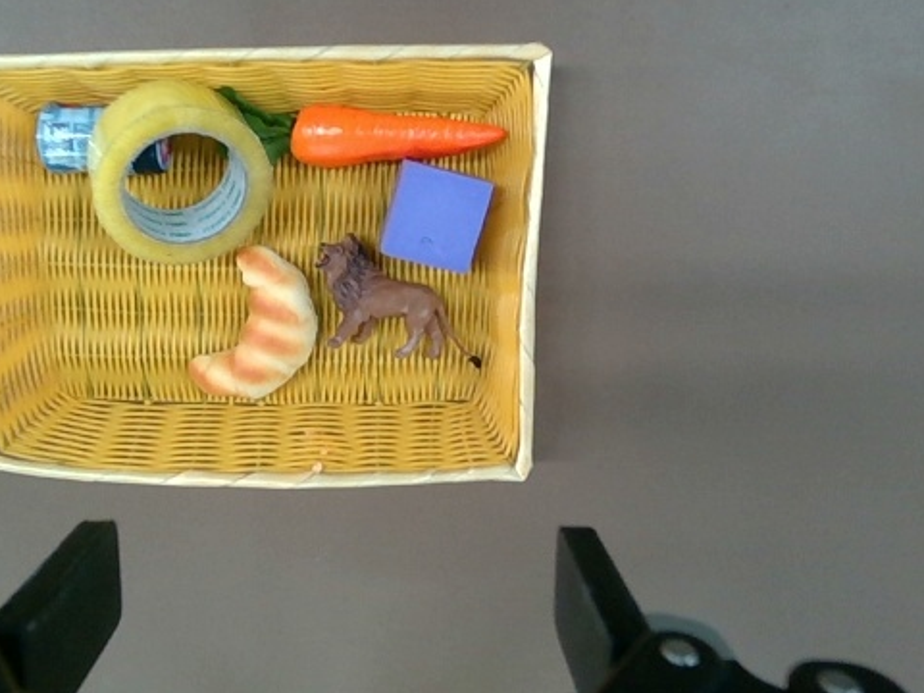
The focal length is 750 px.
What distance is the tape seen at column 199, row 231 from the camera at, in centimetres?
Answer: Approximately 50.3 centimetres.
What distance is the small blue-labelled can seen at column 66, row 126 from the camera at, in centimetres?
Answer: Approximately 48.6 centimetres.
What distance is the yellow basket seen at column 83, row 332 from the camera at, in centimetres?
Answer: Approximately 56.2 centimetres.
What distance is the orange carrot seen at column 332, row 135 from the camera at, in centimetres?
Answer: Approximately 49.9 centimetres.
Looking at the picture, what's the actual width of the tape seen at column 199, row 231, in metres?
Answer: Around 0.112 metres across.
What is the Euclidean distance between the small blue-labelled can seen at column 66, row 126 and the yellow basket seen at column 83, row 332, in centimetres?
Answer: Looks like 16.1 centimetres.
